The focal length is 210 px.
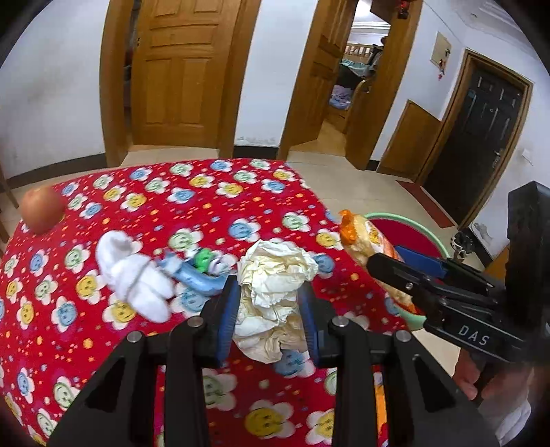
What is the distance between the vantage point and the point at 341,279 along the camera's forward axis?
230 millimetres

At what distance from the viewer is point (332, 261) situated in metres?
0.249

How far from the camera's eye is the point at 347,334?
6.8 cm

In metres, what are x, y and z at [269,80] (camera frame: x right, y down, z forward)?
(-0.020, -0.972, 1.152)

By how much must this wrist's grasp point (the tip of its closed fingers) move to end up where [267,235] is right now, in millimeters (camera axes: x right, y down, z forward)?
(-6, -26, 128)

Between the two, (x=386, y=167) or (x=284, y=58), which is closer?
(x=284, y=58)

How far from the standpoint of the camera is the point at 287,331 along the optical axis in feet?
0.368

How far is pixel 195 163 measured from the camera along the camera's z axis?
0.348 meters

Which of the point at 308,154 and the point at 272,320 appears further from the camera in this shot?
the point at 308,154

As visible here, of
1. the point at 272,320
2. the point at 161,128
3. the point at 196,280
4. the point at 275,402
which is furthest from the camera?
the point at 161,128

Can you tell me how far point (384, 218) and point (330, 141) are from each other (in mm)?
2280

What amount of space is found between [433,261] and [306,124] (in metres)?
2.104

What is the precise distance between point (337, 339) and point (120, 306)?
0.189m

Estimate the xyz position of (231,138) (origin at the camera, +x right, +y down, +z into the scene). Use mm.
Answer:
(-295, -641, 1403)

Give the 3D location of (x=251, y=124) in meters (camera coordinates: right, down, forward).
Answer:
(-0.148, -0.734, 1.369)

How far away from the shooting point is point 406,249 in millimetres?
165

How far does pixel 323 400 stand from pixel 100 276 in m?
0.245

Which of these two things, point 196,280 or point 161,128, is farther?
point 161,128

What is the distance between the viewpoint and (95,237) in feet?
0.632

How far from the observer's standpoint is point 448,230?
159.4cm

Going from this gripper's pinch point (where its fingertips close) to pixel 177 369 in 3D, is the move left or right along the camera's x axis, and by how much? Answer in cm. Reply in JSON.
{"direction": "left", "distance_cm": 2.9}

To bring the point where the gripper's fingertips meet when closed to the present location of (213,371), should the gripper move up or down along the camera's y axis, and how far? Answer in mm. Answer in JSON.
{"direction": "down", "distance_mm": 79}

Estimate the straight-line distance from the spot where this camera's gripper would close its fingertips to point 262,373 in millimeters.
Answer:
86

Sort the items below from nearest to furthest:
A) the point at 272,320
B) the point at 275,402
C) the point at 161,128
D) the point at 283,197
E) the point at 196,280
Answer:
the point at 272,320
the point at 275,402
the point at 196,280
the point at 283,197
the point at 161,128

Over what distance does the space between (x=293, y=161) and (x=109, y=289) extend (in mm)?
1711

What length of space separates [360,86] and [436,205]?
1.963 metres

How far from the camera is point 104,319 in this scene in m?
0.135
